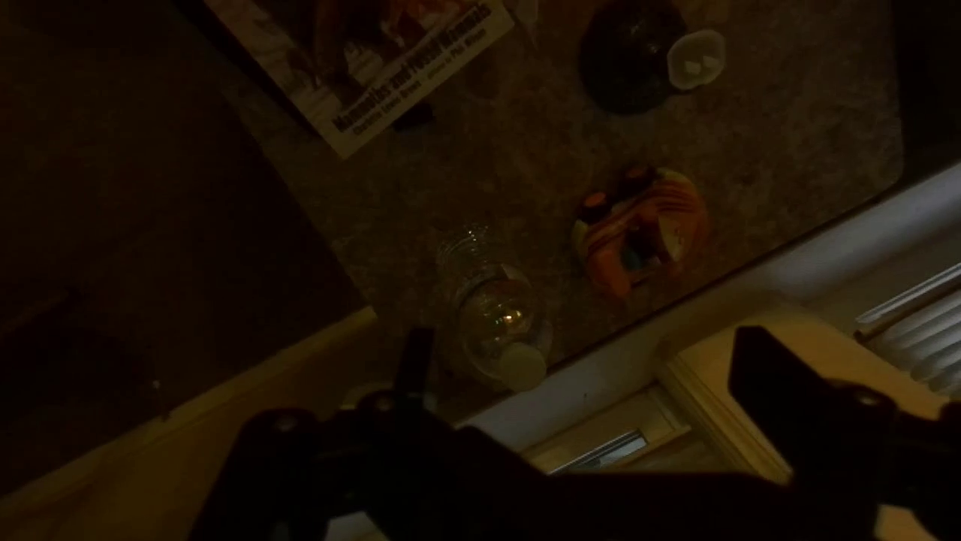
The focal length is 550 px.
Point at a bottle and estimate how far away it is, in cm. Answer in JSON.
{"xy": [501, 331], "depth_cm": 35.0}
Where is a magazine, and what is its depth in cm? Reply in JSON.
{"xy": [355, 55], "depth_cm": 36.0}
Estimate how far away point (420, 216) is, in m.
0.472
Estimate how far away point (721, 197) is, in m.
0.531
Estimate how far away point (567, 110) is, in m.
0.462
